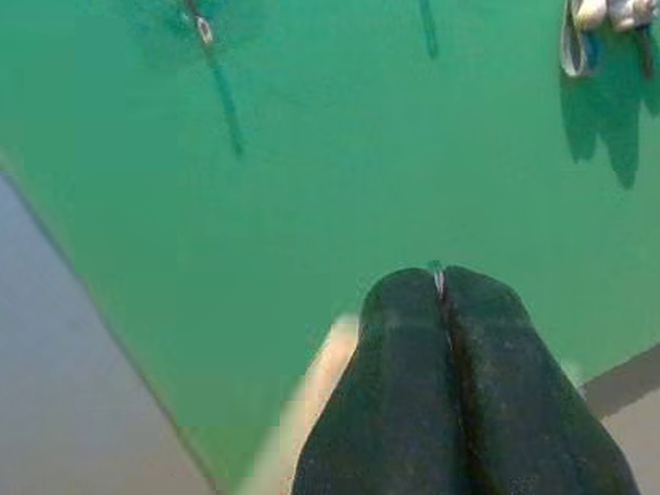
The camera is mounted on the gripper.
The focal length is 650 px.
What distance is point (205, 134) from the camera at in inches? I'd say 11.5 in.
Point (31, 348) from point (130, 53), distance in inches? Somewhere around 5.7 in.
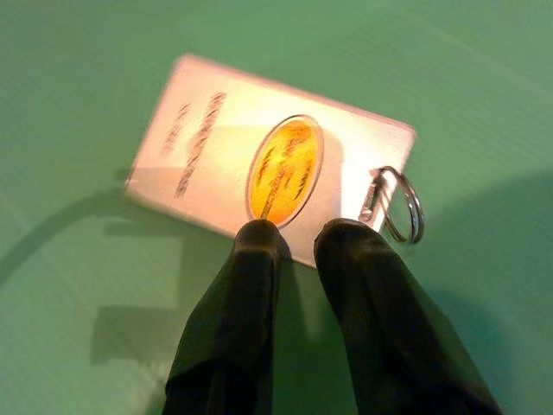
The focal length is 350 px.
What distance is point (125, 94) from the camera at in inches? I'd say 5.0 in.
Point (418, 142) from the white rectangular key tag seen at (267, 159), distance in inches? Somewhere around 2.0 in.
